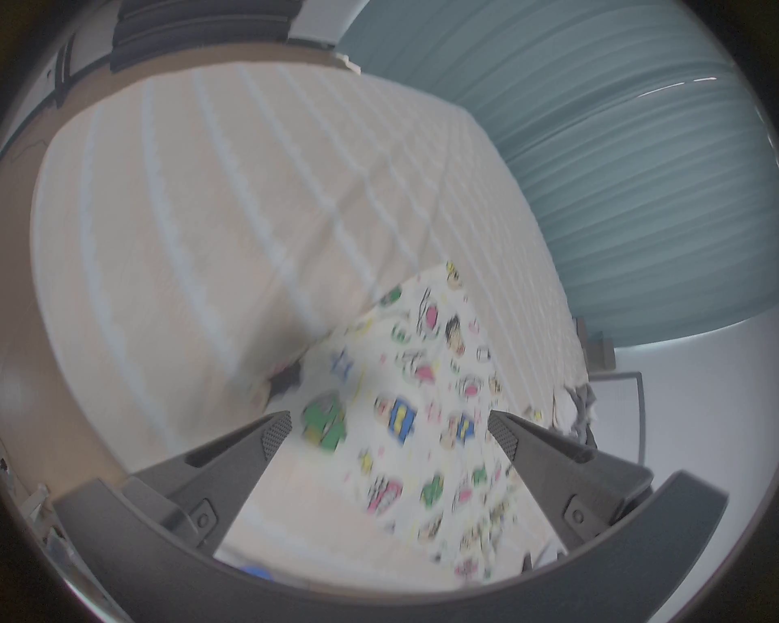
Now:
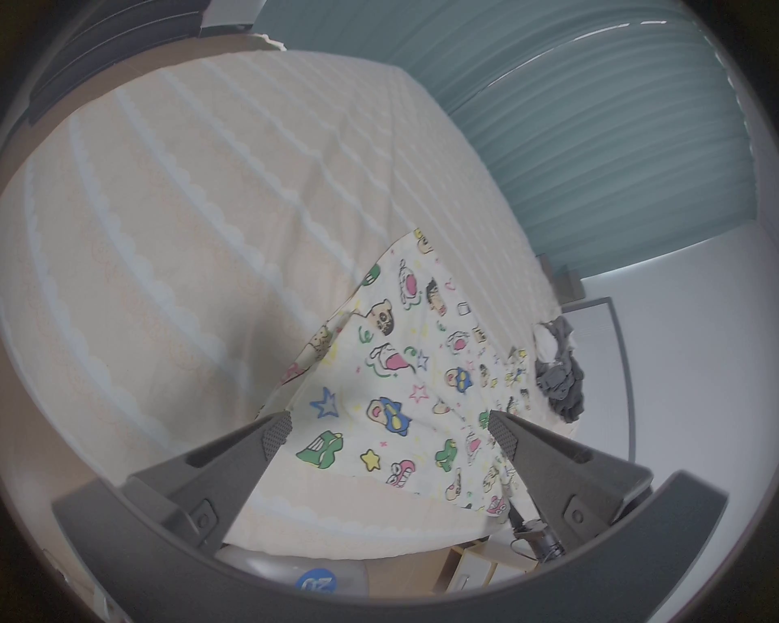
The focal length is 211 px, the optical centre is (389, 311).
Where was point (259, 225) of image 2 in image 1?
[292, 222]
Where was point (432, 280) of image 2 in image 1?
[455, 317]
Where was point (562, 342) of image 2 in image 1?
[582, 411]
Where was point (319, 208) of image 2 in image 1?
[354, 220]
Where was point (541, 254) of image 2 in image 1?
[577, 316]
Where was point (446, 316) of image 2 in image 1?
[462, 358]
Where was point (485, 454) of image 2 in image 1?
[472, 510]
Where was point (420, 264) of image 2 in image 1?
[446, 298]
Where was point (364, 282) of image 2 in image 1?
[381, 302]
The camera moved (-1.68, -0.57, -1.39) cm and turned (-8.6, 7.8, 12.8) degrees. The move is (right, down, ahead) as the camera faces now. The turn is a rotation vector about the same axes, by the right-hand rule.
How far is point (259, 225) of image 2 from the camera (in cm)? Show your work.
Same point in image 1: (292, 222)
Lens distortion: too large to triangulate
Depth ≈ 17.1 cm
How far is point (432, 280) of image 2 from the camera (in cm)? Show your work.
Same point in image 1: (455, 317)
Lens distortion: small
Without the rotation = (455, 317) rotated by (8.6, -7.8, -12.8) degrees = (422, 274)
Parallax in x = 422 − 432 = -10 px
Pixels from centre = 422 − 389 = 33 px
Depth = (focal length × move right − pixels from centre × move ahead) ÷ parallax = (211 × (-1.68) − 33 × (-1.39)) ÷ (-10) = (-354.48 − (-45.87)) ÷ (-10) = -308.61 ÷ (-10) = 30.9 cm
